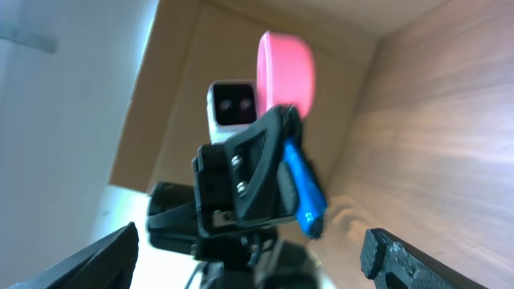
The end effector reaches the pink scoop with its fingertips after moving one inch right, two inches up and four inches forward.
